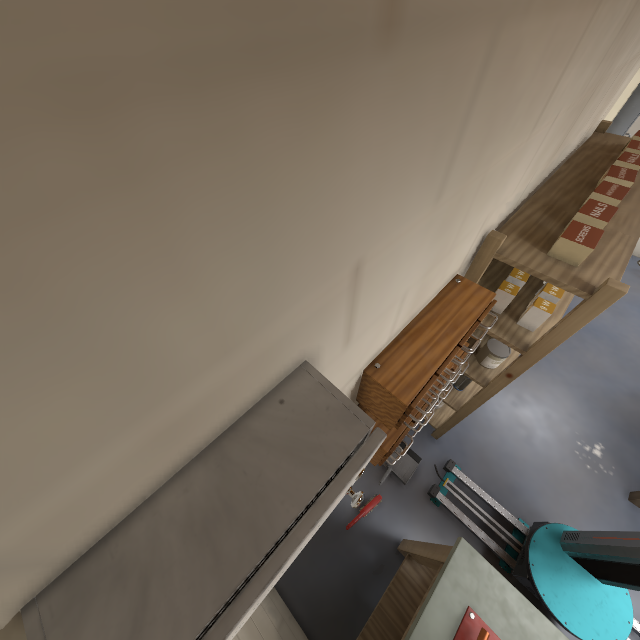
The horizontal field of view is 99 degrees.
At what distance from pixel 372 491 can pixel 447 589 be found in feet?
3.10

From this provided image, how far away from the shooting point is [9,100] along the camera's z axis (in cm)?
9.1

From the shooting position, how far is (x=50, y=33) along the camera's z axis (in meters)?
0.09

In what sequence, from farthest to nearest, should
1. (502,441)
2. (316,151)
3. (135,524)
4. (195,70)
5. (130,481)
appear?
(502,441) > (135,524) > (130,481) > (316,151) > (195,70)

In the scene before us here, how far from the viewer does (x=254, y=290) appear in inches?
9.20

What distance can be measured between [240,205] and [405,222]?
10.90 inches

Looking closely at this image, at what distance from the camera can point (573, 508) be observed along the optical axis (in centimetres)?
167.7

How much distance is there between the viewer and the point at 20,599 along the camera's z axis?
0.24 m

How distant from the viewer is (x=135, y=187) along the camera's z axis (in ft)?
0.43

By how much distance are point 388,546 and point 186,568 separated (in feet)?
5.86

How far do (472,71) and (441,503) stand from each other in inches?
81.60

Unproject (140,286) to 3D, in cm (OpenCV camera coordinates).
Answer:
(-10.6, -2.0, 16.0)

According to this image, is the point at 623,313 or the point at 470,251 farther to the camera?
the point at 623,313

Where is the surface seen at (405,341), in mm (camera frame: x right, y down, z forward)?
(245, 62, 772)

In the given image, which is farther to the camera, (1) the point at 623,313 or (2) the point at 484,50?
(1) the point at 623,313

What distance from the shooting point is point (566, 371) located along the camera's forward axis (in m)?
2.25

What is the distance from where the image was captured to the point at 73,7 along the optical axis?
0.296ft

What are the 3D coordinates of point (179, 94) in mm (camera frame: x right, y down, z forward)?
(-64, -103, 123)

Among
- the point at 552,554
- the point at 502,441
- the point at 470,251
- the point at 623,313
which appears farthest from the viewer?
the point at 623,313

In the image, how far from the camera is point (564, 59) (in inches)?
19.20

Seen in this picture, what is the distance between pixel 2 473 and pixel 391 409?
2.314ft

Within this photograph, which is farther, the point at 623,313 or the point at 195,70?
the point at 623,313

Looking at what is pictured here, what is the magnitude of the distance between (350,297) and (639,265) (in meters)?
4.46
